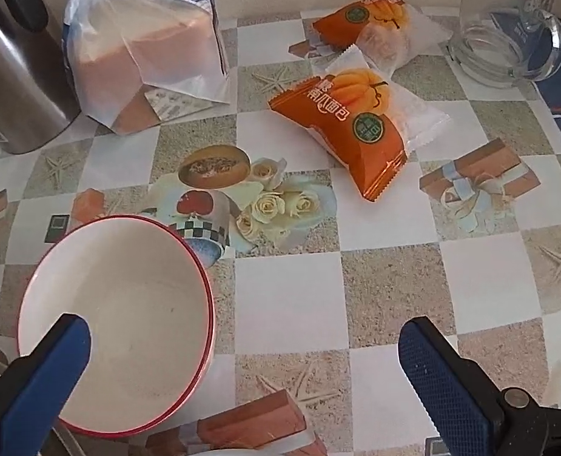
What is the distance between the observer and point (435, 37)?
29.0 centimetres

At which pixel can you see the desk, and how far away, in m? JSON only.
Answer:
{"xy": [387, 284], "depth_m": 0.220}

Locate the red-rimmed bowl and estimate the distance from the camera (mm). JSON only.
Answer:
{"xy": [114, 327], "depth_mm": 220}

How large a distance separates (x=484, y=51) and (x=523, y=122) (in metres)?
0.07

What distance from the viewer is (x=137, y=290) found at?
0.750ft

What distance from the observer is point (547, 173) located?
23.9 cm

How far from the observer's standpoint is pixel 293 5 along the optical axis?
344 mm

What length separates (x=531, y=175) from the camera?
0.24m

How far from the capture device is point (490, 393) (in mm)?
72

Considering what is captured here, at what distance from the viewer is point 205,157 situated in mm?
273

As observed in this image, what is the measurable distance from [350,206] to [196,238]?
105mm

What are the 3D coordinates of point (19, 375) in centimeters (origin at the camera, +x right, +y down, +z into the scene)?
(-6.2, 3.7, 6.9)

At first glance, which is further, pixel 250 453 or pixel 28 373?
pixel 250 453

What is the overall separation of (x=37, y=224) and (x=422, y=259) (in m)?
0.29

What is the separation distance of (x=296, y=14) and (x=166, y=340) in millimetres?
331

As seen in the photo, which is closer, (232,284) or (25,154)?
(232,284)

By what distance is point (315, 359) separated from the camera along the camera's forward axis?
0.671 ft

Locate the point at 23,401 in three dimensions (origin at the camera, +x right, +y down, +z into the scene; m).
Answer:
(-0.057, 0.041, 0.063)

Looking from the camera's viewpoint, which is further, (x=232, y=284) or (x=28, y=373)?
(x=232, y=284)
